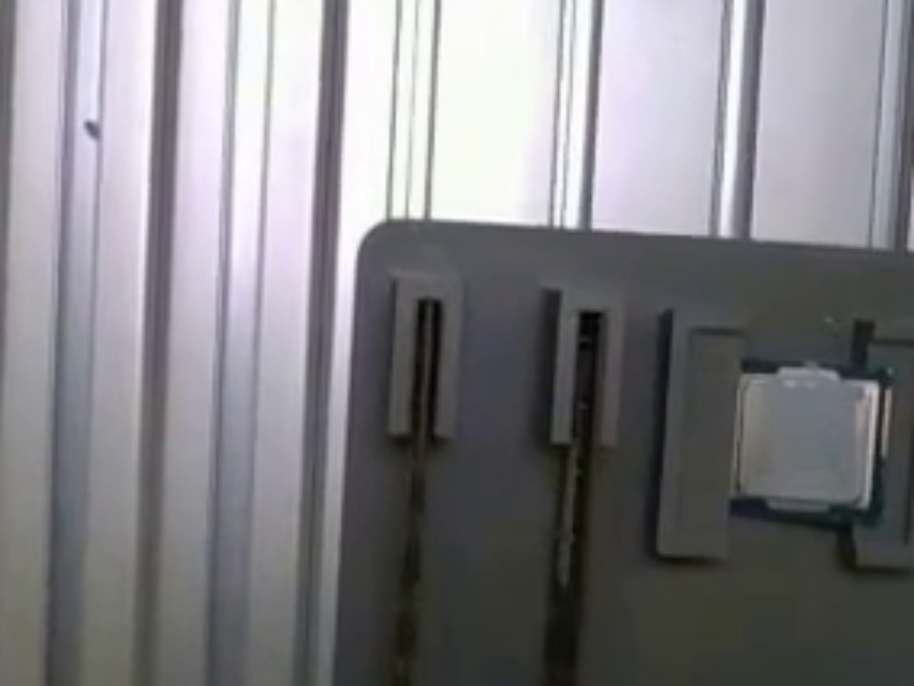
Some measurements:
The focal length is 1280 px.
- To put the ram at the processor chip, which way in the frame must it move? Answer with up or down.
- up
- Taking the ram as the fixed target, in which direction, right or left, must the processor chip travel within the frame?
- left
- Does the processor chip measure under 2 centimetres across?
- no
